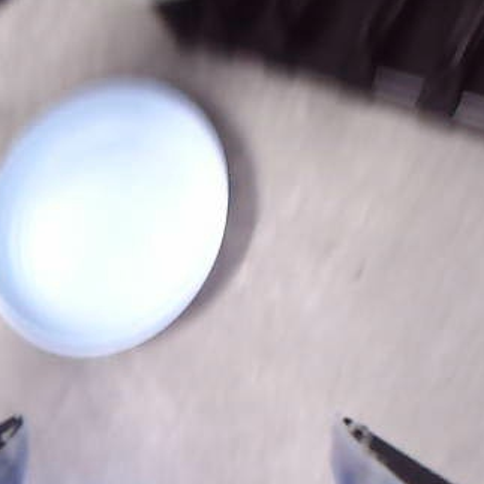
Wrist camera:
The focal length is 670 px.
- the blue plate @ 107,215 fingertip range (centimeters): 38.6
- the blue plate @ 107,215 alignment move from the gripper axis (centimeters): left by 6.2, down by 4.8
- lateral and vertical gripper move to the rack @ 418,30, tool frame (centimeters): right by 14.6, up by 7.8
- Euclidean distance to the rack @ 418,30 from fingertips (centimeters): 38.8
